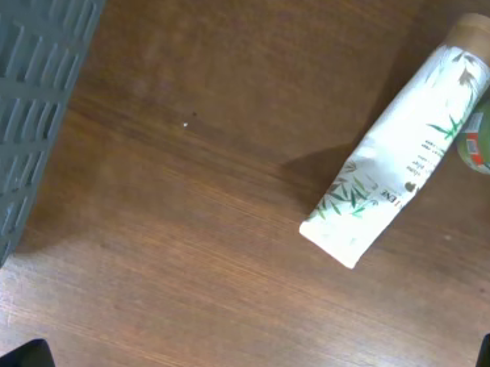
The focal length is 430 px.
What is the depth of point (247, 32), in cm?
34.4
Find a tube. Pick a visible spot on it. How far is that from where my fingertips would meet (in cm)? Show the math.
Where the fingertips would meet: pixel (264, 361), depth ≈ 9.5 cm
Tube: pixel (394, 158), depth ≈ 33.5 cm
Ahead = object depth - fingertip depth = 33.5 - 9.5 = 24.0 cm
Right of the fingertips ≈ 10.0 cm
Down from the fingertips ≈ -7.4 cm
Distance = sqrt(ahead^2 + right^2 + down^2) = sqrt(24.0^2 + 10.0^2 + (-7.4)^2) = 27.0 cm
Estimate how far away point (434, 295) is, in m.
0.38
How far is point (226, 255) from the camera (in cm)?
37.1
